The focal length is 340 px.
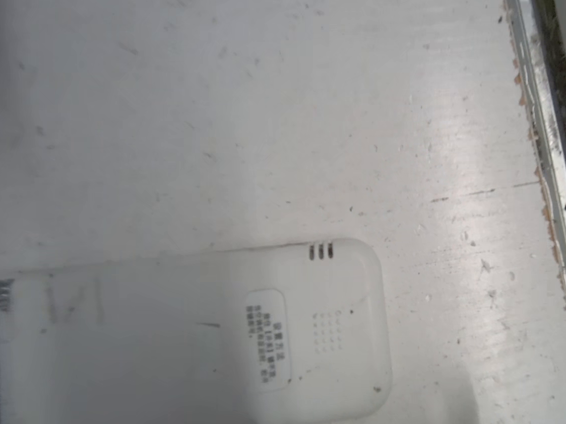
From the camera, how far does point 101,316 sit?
12.0 centimetres

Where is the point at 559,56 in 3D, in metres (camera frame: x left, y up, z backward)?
(-0.107, 0.060, -0.115)

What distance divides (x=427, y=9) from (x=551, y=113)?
6.1 cm

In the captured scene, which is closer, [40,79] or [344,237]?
[344,237]

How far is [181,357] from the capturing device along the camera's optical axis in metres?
0.114

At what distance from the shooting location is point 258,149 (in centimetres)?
13.2

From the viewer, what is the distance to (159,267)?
0.120 m

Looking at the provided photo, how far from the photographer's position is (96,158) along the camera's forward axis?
0.143 m

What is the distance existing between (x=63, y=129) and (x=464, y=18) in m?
0.146

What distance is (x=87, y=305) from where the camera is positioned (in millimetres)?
121

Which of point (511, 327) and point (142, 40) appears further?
point (142, 40)

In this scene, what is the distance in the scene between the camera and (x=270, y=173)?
0.130 metres

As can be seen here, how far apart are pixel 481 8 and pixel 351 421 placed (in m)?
0.153

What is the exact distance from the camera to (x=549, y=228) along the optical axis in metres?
0.105

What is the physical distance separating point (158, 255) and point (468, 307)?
10.8cm

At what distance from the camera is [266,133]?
0.132m

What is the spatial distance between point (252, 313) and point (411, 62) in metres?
0.102

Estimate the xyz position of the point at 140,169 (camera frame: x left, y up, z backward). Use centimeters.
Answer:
(4.4, 1.2, -13.9)

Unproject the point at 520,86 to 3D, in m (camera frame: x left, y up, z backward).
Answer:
(-0.090, 0.047, -0.116)

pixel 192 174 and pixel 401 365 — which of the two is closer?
pixel 401 365

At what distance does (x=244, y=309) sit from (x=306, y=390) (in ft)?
0.100
